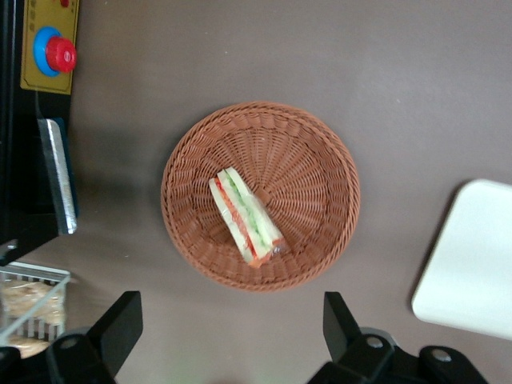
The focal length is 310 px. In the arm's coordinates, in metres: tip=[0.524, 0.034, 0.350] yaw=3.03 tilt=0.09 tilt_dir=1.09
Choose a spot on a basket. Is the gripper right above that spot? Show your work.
Basket: pixel (290, 159)
Spot straight below the gripper: (256, 177)
Gap right in the picture ~ 0.054 m
Gap up in the picture ~ 0.026 m
Picture right, in the arm's axes = (cos(yaw), sin(yaw)) = (cos(3.03), sin(3.03)) = (-0.994, 0.111)
Picture up, in the arm's axes = (-sin(yaw), cos(yaw)) = (-0.111, -0.994)
Move = gap right * picture right + gap up * picture up = 0.054 * (-0.994, 0.111) + 0.026 * (-0.111, -0.994) = (-0.057, -0.020) m
Goal = tip + move = (0.524, 0.034) + (-0.057, -0.020) = (0.467, 0.014) m
Distance to move = sqrt((-0.057)**2 + (-0.020)**2) = 0.060 m
Lined up (within 0.02 m)? 0.060 >= 0.02, so no
